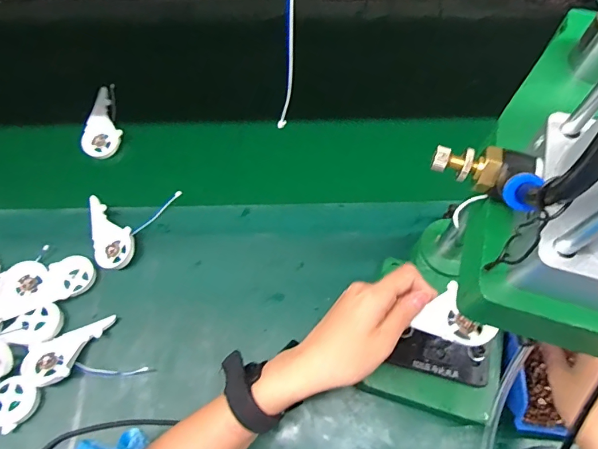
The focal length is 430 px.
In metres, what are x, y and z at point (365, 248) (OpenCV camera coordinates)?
(0.075, 0.028, 0.485)

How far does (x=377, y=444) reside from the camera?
0.417 m

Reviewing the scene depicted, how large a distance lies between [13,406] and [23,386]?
19 millimetres

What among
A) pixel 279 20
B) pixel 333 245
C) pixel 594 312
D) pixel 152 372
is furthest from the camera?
pixel 279 20

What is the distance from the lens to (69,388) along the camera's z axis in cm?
44.2

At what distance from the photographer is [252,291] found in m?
0.488

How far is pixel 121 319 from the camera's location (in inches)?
18.56

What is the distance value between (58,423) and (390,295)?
14.06 inches

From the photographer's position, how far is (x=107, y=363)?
45.4cm

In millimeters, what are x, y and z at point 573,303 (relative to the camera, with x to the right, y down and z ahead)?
(112, 32, 175)

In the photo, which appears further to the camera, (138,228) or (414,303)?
(138,228)

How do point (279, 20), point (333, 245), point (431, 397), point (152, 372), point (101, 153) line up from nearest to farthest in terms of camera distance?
point (431, 397) → point (152, 372) → point (333, 245) → point (101, 153) → point (279, 20)

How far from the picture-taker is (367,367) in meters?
0.308

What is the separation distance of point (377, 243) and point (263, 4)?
2.360 ft

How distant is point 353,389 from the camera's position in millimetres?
441

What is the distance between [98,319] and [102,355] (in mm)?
40

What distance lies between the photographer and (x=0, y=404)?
0.423 meters

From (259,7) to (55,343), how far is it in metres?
0.815

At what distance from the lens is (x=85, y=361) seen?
0.454 metres

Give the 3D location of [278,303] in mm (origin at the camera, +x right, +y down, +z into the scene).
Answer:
(-23, 89, 479)

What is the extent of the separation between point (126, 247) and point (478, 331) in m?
0.382

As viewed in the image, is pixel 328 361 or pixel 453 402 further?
pixel 453 402

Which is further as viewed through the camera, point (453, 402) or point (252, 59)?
point (252, 59)
